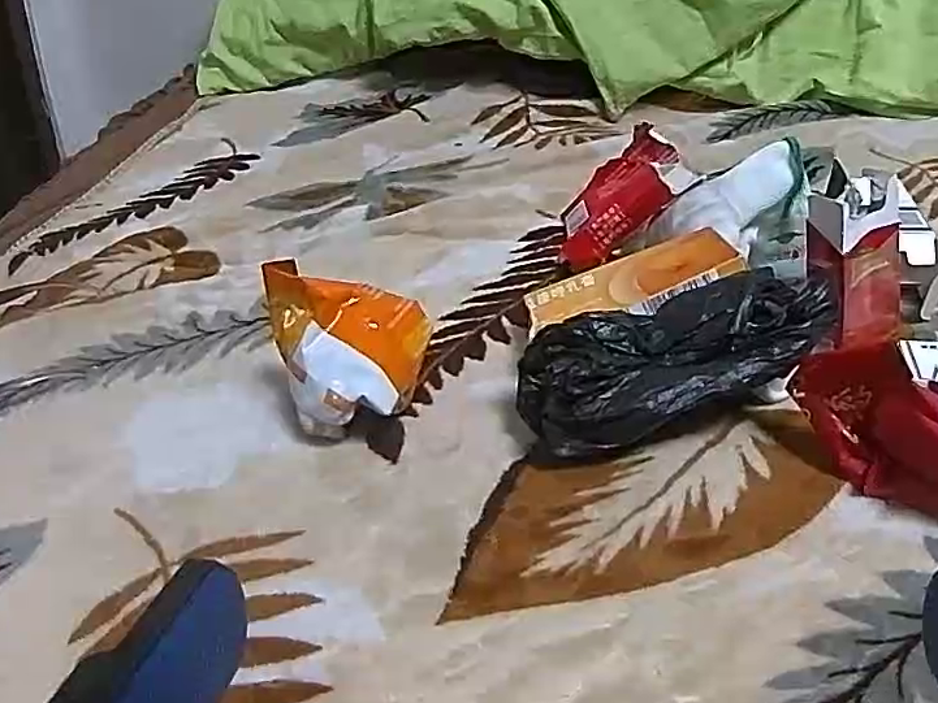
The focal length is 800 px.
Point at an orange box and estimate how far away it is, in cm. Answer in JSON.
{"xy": [636, 281], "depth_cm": 36.4}
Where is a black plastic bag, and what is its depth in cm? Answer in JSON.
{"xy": [656, 365], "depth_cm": 31.2}
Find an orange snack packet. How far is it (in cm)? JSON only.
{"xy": [344, 346], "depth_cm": 31.0}
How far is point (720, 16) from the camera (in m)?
0.665
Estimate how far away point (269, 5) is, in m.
0.733
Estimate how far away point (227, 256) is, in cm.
47.5
